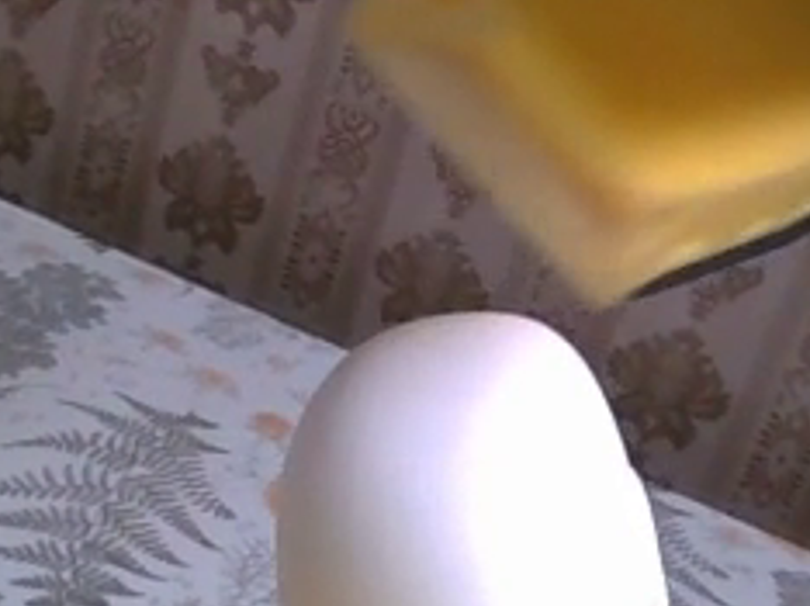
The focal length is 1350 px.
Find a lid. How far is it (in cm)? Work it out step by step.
Position in the image: (462, 510)
Endpoints: (278, 545), (638, 477)
Size in the image = √((638 − 278)² + (545 − 477)²) = 366 px
Actual size ≈ 2.0 cm
Distance from the camera = focal length × actual size / size in the image = 1350 × 2.0 / 366 = 7.4 cm
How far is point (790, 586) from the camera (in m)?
0.630
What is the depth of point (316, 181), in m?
0.759
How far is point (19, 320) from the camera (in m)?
0.641
